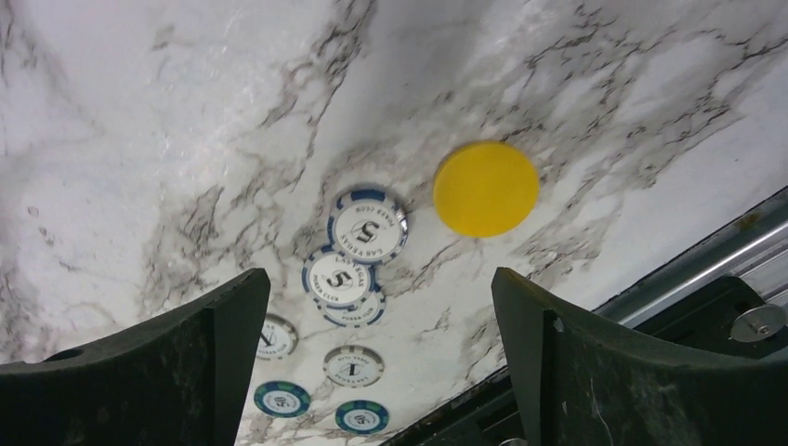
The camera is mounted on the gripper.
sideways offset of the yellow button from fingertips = 4.8 cm right.
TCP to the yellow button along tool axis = 5.4 cm.
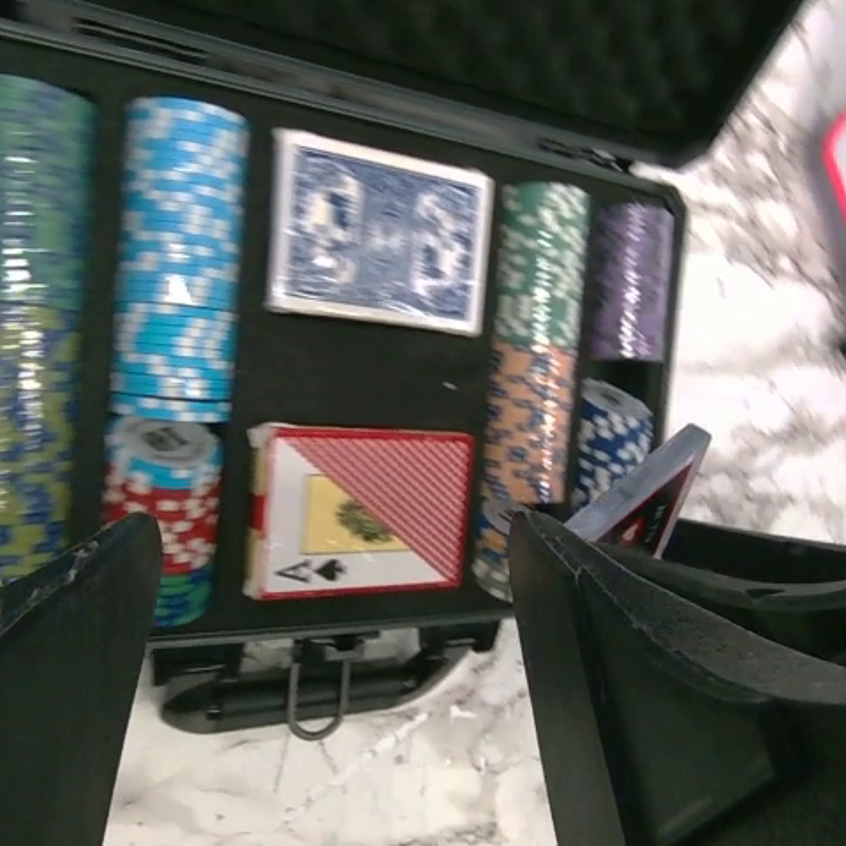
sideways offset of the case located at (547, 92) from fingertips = 8.4 cm right.
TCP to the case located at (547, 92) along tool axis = 24.4 cm.
